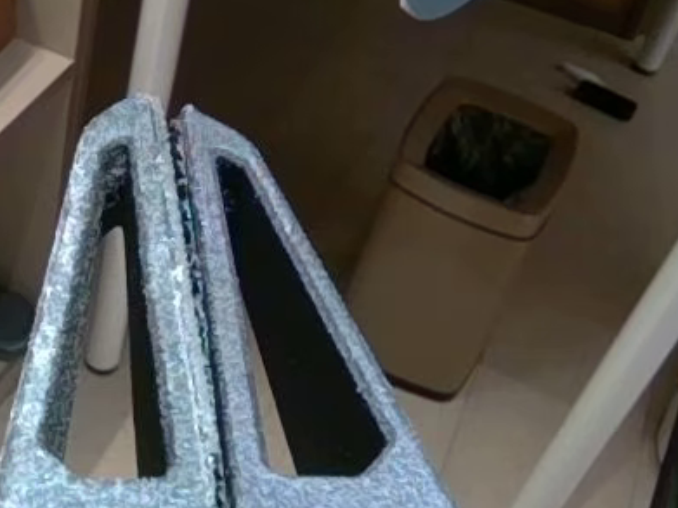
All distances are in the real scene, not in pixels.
Point 56,7 lies at a distance from point 640,163 of about 1.10m.
Between point 56,7 and point 495,44, the one closer to the camera is point 56,7.
Point 108,410 and point 671,195 are 0.94m apart.
Seen from the camera, point 656,14 lies at a depth of 1.94m.
